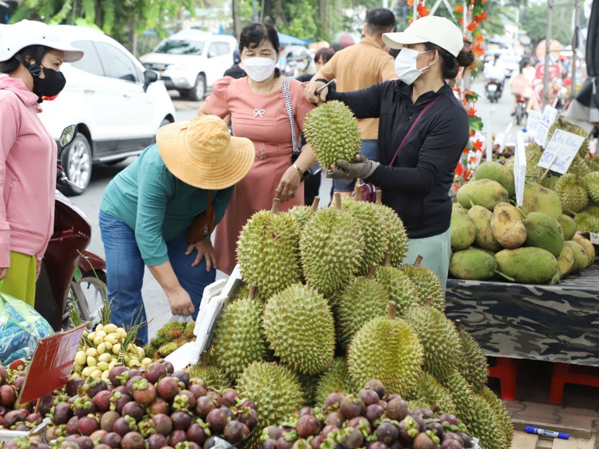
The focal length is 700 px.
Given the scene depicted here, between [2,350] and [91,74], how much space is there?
24.5 feet

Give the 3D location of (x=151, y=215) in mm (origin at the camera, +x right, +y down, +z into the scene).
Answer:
(-610, -39, 2908)

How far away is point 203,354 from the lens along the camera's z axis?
2099 mm

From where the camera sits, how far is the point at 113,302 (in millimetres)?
3409

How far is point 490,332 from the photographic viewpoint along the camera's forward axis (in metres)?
3.90

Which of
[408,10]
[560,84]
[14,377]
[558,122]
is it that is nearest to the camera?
[14,377]

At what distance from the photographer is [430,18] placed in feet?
9.49

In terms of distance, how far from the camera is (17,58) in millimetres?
2727

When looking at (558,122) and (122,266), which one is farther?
(558,122)

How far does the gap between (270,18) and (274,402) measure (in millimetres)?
30087

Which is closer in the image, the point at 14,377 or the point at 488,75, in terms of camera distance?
the point at 14,377

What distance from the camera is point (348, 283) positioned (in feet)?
7.29

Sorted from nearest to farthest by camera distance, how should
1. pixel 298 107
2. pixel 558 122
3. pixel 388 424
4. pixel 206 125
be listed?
pixel 388 424 < pixel 206 125 < pixel 298 107 < pixel 558 122

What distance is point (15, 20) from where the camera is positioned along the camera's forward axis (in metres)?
17.3

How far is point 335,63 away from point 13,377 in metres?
4.09

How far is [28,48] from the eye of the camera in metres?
2.73

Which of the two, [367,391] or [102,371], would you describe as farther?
[102,371]

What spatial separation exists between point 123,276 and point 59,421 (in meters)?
1.63

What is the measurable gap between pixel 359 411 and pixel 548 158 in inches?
145

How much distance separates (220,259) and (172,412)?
1.97m

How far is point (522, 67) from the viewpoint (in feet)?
72.0

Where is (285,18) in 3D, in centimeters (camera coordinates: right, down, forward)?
(-63, -913, 3116)

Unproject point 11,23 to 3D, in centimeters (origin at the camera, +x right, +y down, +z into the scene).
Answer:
(-716, -501, 1757)
